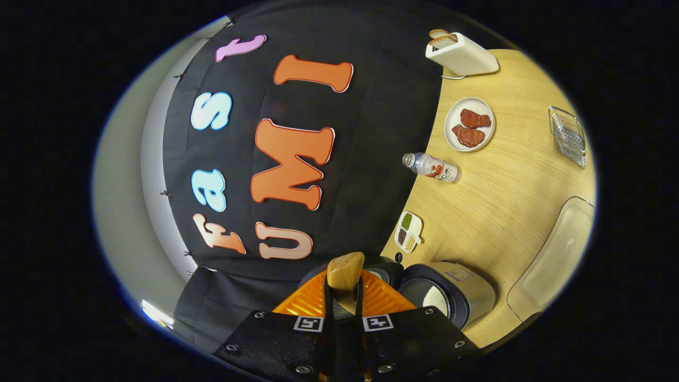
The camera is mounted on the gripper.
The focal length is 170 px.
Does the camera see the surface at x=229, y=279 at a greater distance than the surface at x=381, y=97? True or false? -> true
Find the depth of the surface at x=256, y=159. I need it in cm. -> 58.7
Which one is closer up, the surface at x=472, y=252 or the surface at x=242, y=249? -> surface at x=472, y=252
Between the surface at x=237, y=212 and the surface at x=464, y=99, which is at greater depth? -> surface at x=237, y=212
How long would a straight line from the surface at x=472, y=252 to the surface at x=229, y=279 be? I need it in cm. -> 130.5
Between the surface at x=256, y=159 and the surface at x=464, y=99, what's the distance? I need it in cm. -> 78.7
